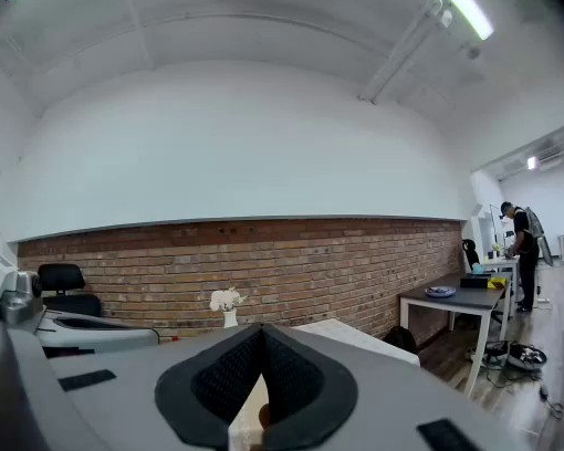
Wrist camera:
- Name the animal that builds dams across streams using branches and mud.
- The beaver
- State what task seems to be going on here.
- The gripper's task isn't clear from this view, though a person in the background is standing at a table, looking down.
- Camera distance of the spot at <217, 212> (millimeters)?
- 927 millimeters
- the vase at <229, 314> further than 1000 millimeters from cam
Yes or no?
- no
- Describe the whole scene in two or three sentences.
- A wide-angle camera looks across a grey surface toward a wall that is brick below and white above, with white flowers in a vase near the middle. On the left are a black chair and some grey and white equipment, and on the right a dark-topped table with white legs holds a few items. Farther back on the right, a person in dark clothes and a cap stands by another table, and cables lie on the wood-look floor.
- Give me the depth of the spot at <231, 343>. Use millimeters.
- 75 millimeters
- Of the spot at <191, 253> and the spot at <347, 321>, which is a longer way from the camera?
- the spot at <347, 321>
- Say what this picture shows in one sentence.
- It shows a wide-angle view of a room with a brick and white wall, a vase of white flowers, a dark-topped table and a person standing in the background, with dark gripper parts in the foreground.
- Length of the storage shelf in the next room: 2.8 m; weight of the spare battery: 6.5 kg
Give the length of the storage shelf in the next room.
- 2.8 m
